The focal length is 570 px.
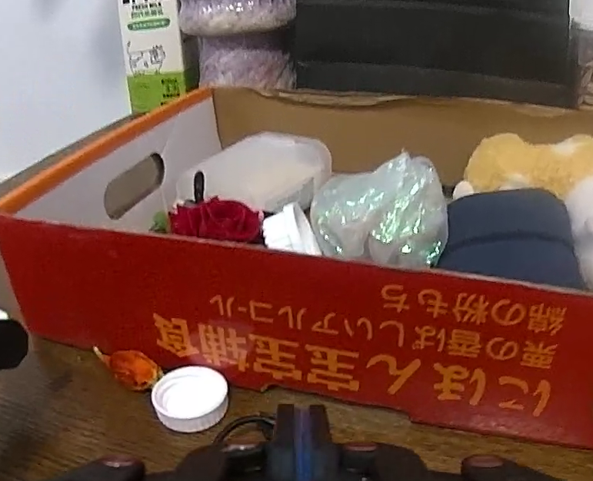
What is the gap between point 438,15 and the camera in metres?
0.481

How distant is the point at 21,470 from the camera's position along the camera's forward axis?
0.639 feet

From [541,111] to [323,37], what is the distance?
251 millimetres

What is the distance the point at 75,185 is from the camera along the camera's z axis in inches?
11.50

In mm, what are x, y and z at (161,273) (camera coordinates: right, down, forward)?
(-51, 12, 212)

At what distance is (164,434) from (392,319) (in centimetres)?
10.0

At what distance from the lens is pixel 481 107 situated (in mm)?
362

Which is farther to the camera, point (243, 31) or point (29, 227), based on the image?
point (243, 31)

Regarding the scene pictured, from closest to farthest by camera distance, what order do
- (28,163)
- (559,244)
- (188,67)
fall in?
(559,244) → (188,67) → (28,163)

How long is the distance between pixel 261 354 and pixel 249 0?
43.1 cm

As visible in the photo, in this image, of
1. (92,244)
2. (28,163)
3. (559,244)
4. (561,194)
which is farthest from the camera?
(28,163)

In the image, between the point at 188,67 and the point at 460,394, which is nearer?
the point at 460,394

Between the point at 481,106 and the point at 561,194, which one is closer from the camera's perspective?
the point at 561,194

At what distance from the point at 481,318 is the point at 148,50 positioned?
1.844ft

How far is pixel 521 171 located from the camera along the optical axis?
0.320 meters

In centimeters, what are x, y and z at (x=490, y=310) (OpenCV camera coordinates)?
(6.1, 2.1, 17.1)

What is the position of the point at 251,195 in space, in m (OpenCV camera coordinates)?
(-0.026, -0.026, 0.334)

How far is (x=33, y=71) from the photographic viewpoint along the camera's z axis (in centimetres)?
83.6

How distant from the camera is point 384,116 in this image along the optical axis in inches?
15.36

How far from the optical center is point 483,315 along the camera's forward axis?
0.173 m

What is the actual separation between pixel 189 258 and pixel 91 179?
13.5 cm

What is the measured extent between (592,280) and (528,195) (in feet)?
0.191

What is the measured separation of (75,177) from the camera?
29.2 cm
